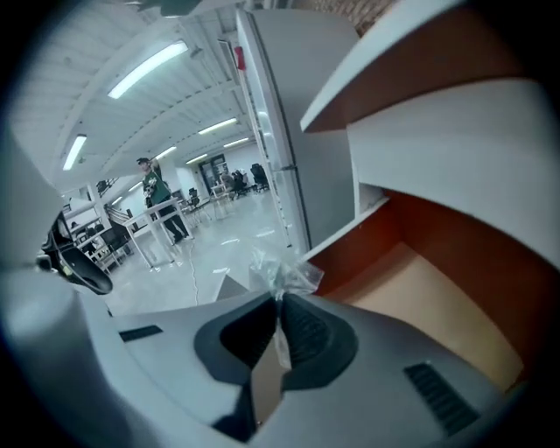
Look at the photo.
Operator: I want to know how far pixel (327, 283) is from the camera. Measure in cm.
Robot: 20.0
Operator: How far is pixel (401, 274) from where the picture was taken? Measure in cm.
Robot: 15.7
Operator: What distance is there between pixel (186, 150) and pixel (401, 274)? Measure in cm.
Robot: 488.2
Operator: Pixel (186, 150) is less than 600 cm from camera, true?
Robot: Yes
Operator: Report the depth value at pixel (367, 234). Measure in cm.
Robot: 16.9
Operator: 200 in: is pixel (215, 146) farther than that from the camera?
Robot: No
